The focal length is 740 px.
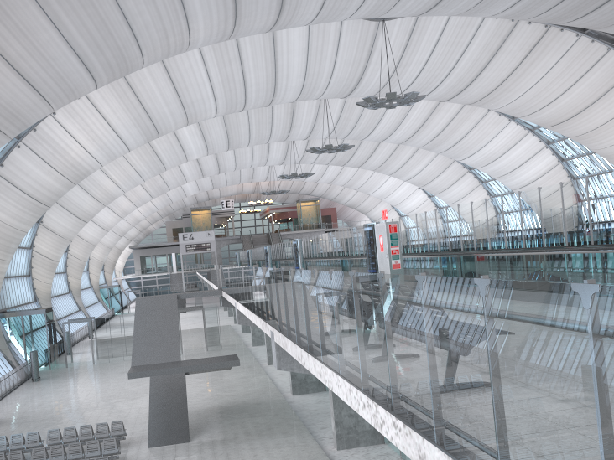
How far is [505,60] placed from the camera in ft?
155

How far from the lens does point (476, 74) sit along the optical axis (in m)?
48.8

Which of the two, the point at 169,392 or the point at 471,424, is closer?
the point at 471,424

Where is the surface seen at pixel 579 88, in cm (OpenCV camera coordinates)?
(1810, -942, 4908)

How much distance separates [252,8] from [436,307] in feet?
90.4

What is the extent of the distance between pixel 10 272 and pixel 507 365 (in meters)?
56.7

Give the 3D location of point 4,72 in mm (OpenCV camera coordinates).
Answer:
(-10554, -5503, 26411)

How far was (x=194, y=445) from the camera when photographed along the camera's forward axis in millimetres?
25515

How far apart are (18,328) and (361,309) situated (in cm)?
4836

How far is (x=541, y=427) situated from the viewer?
311 cm

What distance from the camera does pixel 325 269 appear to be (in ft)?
110

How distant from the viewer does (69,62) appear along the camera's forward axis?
91.3ft

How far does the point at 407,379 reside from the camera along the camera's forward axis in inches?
199

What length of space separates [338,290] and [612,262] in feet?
18.2

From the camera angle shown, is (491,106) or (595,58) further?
(491,106)

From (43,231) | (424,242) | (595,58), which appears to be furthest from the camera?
(43,231)

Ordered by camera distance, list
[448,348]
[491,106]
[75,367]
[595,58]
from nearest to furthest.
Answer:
[448,348]
[595,58]
[75,367]
[491,106]

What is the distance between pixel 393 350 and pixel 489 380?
173 centimetres

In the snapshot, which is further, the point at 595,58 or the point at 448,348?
the point at 595,58

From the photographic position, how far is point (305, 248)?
47.5 metres

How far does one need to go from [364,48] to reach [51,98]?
21.5 m

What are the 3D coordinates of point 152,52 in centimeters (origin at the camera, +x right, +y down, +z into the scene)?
(-631, -725, 3069)

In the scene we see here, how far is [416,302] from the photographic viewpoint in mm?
4703
